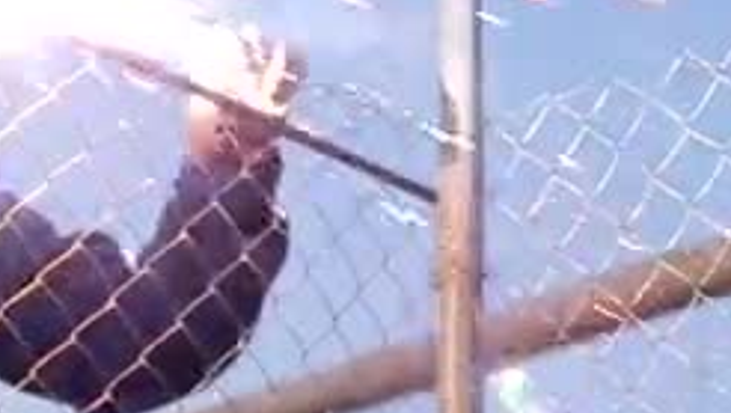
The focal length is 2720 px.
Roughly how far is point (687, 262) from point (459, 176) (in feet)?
0.87

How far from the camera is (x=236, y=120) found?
8.68 feet

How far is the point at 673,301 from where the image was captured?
9.01 feet

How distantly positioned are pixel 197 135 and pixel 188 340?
20cm

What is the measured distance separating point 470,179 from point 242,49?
26cm

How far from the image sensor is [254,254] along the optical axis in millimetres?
2649

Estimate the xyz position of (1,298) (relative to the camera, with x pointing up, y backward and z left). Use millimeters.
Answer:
(-90, -2647, 356)

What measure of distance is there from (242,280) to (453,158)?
0.24m

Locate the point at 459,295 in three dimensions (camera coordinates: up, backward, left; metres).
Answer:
(-0.09, -2.60, -0.09)

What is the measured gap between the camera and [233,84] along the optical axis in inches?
105

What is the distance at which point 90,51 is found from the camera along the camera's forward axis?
97.9 inches

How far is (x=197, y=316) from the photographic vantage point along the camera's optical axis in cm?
266

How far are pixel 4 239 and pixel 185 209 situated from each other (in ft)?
0.59

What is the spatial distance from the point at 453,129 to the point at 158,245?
1.02ft

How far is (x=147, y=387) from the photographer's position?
2698 mm

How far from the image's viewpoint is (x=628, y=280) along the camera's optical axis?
275 cm

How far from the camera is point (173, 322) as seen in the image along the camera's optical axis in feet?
8.73

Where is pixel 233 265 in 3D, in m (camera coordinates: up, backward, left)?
(-0.06, -2.64, 0.13)
